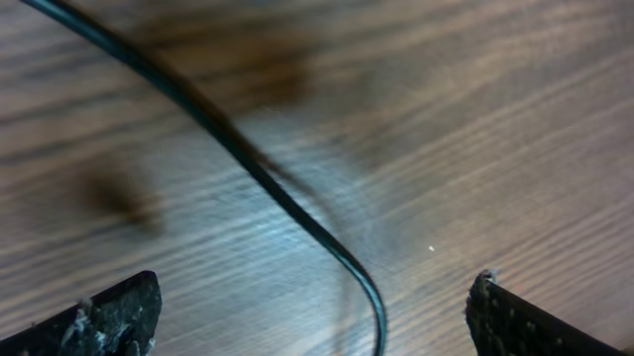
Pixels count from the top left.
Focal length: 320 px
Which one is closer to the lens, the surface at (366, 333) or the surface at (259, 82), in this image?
the surface at (259, 82)
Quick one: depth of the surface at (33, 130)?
0.085 meters
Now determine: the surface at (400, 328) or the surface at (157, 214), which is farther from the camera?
the surface at (400, 328)
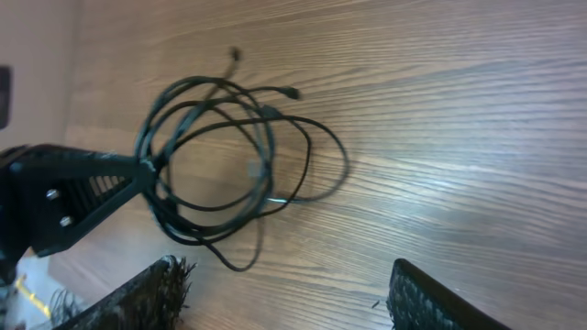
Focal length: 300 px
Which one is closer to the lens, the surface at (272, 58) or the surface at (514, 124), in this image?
the surface at (514, 124)
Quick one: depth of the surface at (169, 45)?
0.625 meters
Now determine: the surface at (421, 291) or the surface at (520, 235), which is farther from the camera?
the surface at (520, 235)
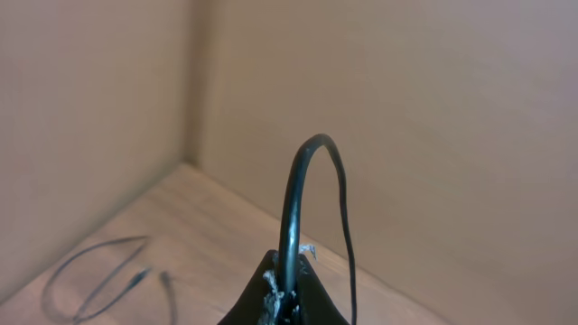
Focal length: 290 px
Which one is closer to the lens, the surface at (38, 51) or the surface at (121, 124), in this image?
the surface at (38, 51)
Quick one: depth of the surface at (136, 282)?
0.580 meters
